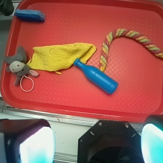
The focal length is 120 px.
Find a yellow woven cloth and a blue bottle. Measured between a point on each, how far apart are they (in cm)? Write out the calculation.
Yellow woven cloth: at (62, 56), depth ~ 27.3 cm
Blue bottle: at (96, 77), depth ~ 26.6 cm
Difference across the image ~ 9.2 cm
Depth difference = 27.3 - 26.6 = 0.7 cm
Total distance = sqrt(difference across the image**2 + depth difference**2) = sqrt(9.2**2 + 0.7**2) = 9.2 cm
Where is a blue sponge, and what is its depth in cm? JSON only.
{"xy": [30, 14], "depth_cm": 29.5}
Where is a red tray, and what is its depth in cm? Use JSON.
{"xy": [144, 89], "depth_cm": 28.5}
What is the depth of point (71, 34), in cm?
30.3
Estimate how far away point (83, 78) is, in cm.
29.1
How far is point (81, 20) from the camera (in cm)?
30.6
